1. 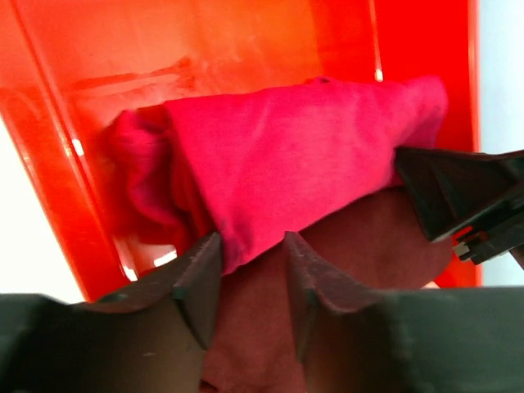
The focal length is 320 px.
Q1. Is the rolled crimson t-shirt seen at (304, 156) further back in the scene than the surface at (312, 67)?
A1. no

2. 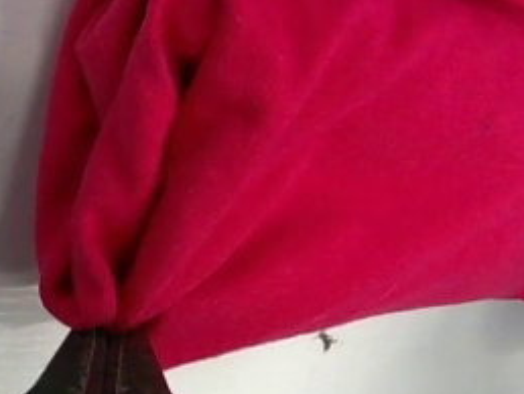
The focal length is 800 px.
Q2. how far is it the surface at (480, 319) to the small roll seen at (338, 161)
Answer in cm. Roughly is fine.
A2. about 19 cm

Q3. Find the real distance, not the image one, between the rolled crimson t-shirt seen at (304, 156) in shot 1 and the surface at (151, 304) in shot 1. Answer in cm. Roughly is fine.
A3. about 13 cm

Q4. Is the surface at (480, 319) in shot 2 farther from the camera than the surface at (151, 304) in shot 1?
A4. yes

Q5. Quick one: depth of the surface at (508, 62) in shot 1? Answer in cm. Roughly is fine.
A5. about 41 cm

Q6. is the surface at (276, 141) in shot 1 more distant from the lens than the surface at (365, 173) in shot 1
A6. no

